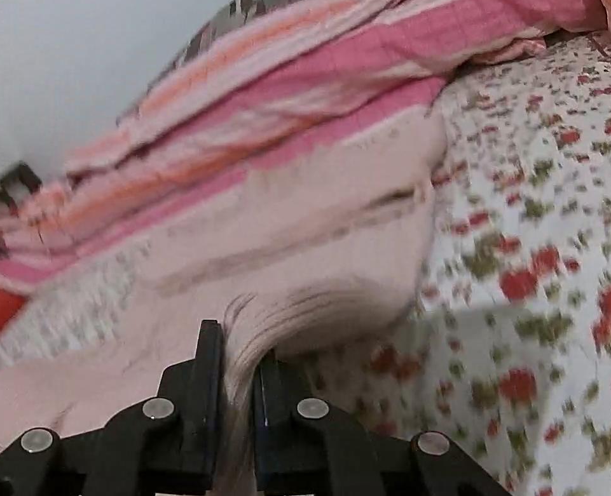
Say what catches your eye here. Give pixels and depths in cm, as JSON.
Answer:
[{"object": "pink-and-orange striped quilt", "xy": [291, 86], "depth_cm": 56.2}]

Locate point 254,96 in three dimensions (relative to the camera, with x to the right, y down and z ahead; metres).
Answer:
(-0.076, -0.240, 0.583)

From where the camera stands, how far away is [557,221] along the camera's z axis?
219mm

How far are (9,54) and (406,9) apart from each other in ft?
4.06

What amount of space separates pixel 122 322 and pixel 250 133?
362 mm

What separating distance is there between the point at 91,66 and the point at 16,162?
2.017 feet

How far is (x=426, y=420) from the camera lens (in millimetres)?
190

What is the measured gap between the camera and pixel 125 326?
0.42 meters

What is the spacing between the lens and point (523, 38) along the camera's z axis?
0.44 m

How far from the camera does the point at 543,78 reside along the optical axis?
0.39m

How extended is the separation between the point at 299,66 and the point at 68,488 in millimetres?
582

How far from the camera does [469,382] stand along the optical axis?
0.622 ft

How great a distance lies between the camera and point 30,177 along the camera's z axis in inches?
48.82

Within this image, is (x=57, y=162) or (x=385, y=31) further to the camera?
(x=57, y=162)

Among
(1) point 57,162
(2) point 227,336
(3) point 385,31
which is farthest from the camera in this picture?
(1) point 57,162

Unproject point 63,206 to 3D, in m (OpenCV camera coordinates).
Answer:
(-0.611, -0.105, 0.856)

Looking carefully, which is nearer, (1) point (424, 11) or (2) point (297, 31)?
(1) point (424, 11)

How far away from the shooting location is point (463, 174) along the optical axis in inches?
12.79
